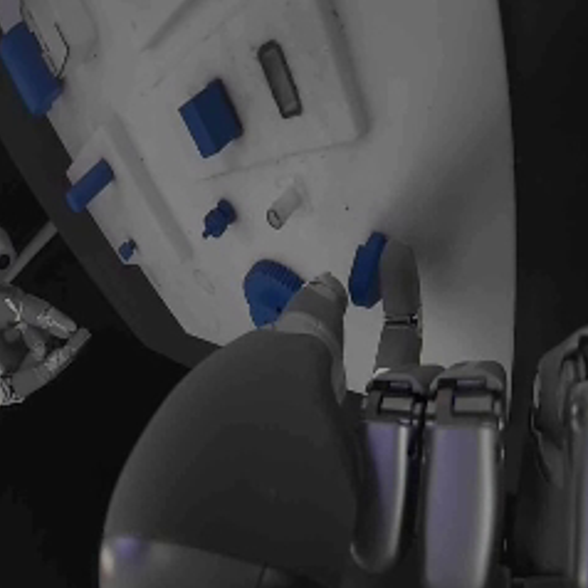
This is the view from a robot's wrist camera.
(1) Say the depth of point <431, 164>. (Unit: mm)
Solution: It's about 114 millimeters away.
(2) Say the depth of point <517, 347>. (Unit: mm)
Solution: It's about 145 millimeters away.
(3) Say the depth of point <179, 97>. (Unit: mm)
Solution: It's about 156 millimeters away.
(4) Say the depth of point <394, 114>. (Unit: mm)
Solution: It's about 111 millimeters away.
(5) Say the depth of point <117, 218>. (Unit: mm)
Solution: It's about 288 millimeters away.
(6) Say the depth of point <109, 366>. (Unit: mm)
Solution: It's about 1095 millimeters away.
